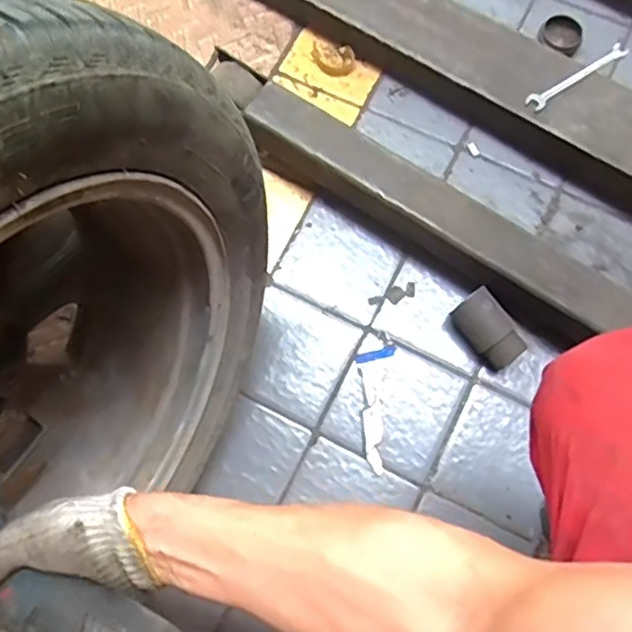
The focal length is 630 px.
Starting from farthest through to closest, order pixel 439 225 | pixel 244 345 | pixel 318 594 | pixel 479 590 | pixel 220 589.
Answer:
pixel 439 225 → pixel 244 345 → pixel 220 589 → pixel 318 594 → pixel 479 590

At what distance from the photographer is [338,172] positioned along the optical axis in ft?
2.71

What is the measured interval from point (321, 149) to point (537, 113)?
1.004 ft

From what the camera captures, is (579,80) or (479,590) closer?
(479,590)

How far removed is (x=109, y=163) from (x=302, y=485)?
52.6cm

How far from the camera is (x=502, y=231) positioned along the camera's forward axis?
0.79 metres

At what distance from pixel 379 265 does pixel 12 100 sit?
62.3 cm

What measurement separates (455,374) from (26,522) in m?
0.56

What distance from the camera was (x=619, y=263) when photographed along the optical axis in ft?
2.85

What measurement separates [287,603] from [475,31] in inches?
31.91

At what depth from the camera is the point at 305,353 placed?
2.794ft

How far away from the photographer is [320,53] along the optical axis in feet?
3.19

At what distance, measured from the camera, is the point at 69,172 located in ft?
1.20

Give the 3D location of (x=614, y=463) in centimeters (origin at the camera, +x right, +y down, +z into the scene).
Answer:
(18.7, 9.2, 39.3)

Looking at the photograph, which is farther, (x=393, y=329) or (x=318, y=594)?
(x=393, y=329)

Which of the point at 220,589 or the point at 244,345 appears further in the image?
the point at 244,345

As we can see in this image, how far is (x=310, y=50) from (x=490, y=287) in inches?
18.64

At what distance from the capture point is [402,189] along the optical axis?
0.80 metres

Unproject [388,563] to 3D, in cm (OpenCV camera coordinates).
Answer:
(4.3, 14.6, 37.0)

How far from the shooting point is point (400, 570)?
1.199 feet

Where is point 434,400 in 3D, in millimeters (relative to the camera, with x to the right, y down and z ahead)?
(156, 111, 820)

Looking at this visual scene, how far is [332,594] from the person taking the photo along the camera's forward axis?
378mm

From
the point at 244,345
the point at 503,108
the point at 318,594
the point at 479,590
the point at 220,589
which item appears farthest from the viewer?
the point at 503,108
